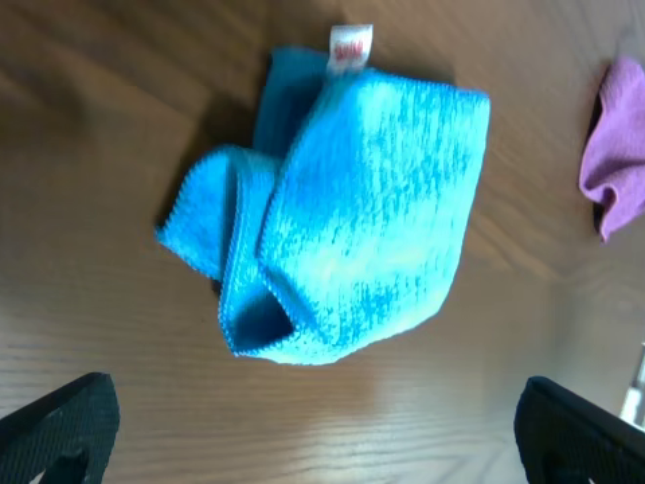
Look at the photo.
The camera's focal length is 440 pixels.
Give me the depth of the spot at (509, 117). The camera is 33.6 centimetres from the spot at (509, 117).
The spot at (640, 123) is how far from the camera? Depth: 48.1 centimetres.
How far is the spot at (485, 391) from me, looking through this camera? It's 41.7 centimetres away.
